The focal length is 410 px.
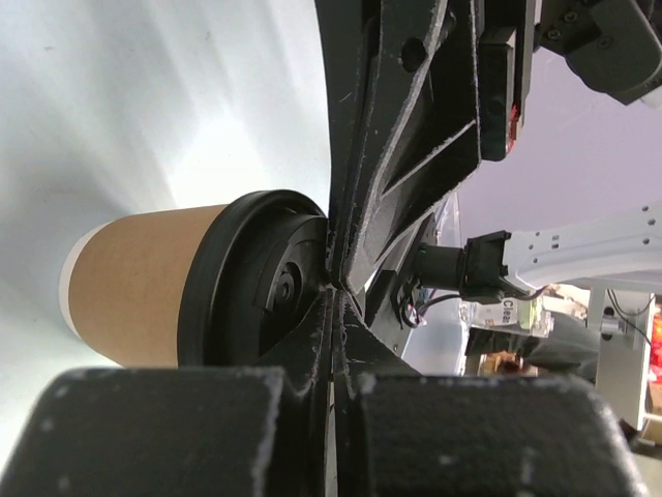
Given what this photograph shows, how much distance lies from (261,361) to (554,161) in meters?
0.792

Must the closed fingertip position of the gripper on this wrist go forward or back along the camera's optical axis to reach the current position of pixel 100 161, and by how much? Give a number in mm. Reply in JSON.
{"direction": "forward", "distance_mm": 25}

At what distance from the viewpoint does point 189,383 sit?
0.112 ft

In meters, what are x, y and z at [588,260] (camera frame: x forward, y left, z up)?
(0.425, -0.269, -0.009)

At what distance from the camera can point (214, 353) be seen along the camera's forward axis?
0.113 meters

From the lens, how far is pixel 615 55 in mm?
184

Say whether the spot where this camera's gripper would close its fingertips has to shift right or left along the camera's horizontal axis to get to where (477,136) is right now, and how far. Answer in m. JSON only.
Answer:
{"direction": "right", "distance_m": 0.057}

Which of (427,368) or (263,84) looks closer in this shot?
(263,84)

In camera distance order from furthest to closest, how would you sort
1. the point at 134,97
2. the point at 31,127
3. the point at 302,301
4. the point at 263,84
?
the point at 263,84 → the point at 134,97 → the point at 31,127 → the point at 302,301

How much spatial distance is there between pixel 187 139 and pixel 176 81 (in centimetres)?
2.9

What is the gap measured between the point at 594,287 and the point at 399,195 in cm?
101.1

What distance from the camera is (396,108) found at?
12.3 cm

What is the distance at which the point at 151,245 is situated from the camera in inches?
5.18

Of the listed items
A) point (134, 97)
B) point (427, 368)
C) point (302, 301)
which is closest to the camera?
point (302, 301)

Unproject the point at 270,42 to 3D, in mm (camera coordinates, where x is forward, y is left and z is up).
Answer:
(270, 43, 140)

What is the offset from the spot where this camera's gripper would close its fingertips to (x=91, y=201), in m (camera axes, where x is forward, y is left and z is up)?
(0.023, 0.102, 0.039)

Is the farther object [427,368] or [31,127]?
[427,368]

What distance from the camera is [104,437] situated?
3.1 cm

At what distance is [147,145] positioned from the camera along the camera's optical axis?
7.63 inches

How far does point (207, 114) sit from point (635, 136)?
71.3 centimetres

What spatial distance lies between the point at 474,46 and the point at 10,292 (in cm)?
18.5

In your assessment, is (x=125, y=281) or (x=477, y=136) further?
(x=477, y=136)

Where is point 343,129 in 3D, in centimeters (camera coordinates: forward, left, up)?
(13.5, -0.3, 4.1)

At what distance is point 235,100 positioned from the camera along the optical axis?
245 mm

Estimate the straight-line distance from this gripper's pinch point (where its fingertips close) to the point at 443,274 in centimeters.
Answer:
43.2

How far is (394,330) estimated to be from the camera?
1.720 feet

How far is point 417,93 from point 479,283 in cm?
43.6
